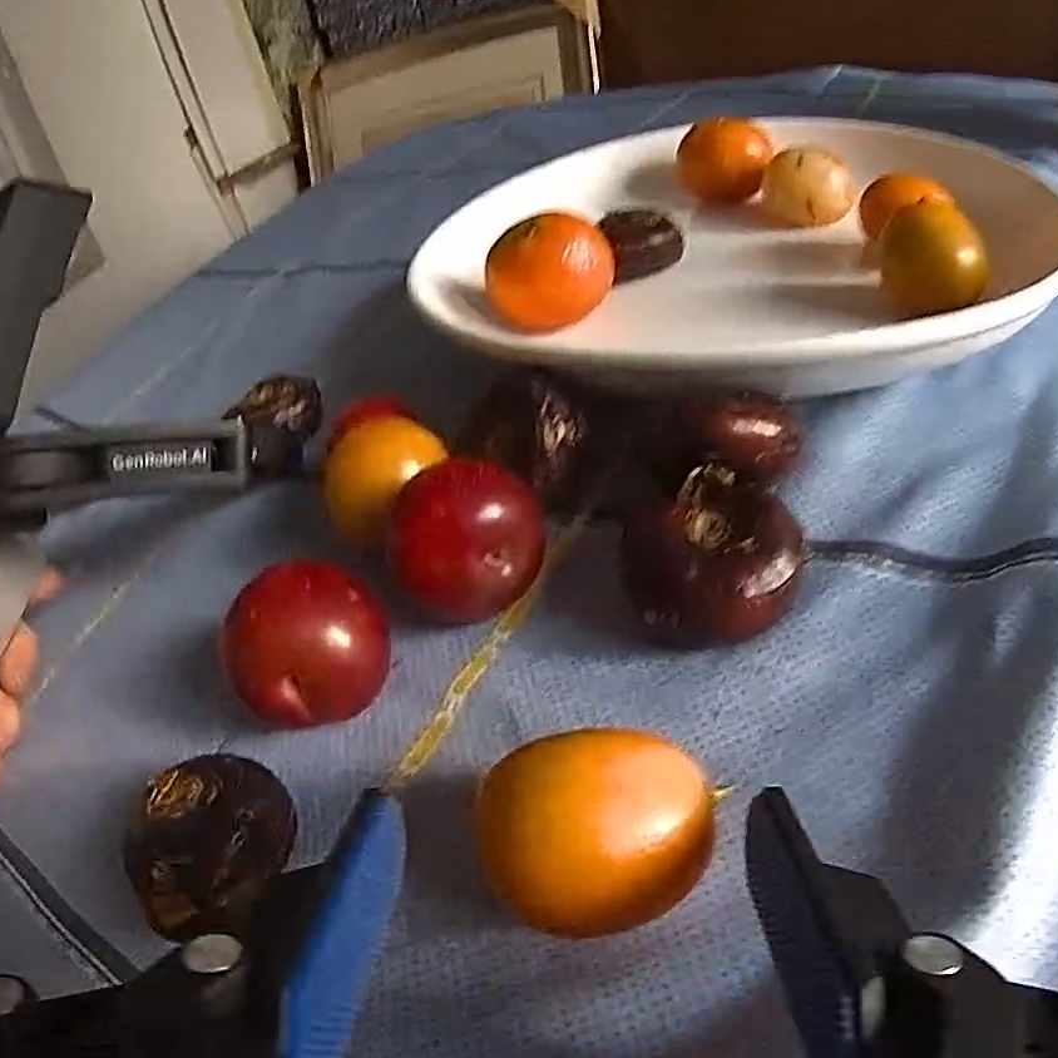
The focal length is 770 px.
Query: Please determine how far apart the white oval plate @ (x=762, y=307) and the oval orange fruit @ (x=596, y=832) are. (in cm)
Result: 20.3 centimetres
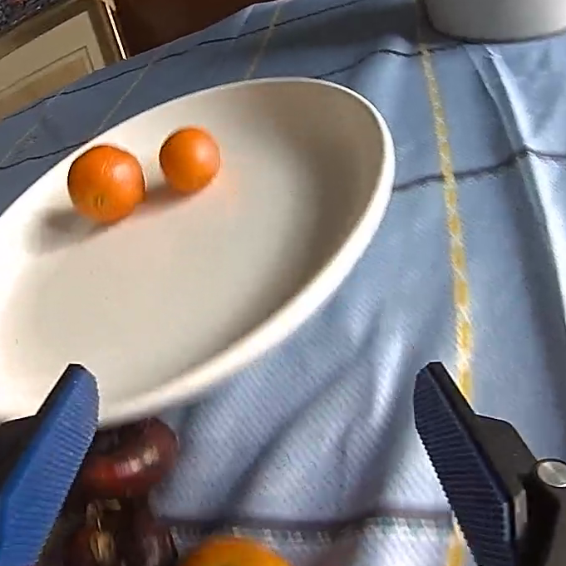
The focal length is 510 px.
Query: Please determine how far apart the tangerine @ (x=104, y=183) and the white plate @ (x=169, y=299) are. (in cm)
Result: 9.1 centimetres
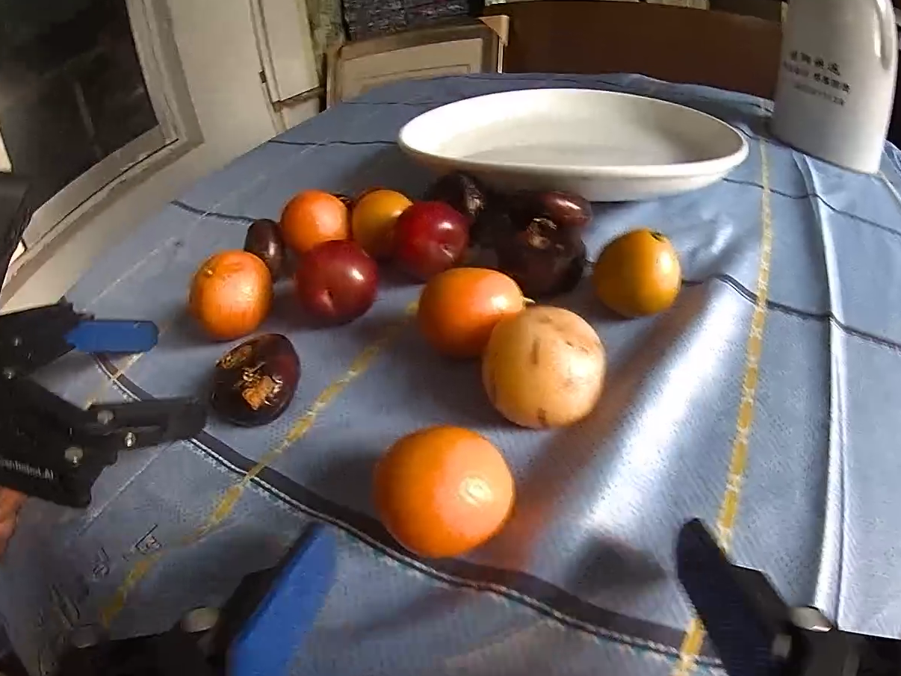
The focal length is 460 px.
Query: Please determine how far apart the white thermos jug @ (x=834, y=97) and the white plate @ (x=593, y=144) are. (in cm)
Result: 27.5 centimetres
